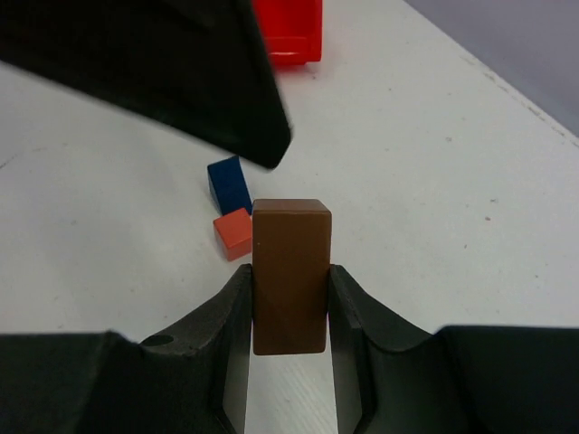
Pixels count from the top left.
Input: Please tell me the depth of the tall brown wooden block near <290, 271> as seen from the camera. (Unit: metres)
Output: It's 0.139 m away.
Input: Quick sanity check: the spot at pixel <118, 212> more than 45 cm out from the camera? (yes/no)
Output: no
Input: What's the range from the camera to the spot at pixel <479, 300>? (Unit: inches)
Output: Estimated at 12.4 in.
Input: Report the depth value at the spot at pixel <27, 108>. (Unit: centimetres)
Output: Looks like 35.5 cm.
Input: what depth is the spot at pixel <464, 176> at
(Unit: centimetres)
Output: It's roughly 38.0 cm from the lens.
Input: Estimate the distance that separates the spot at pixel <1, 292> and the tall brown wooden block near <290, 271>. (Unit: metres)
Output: It comes to 0.262 m.
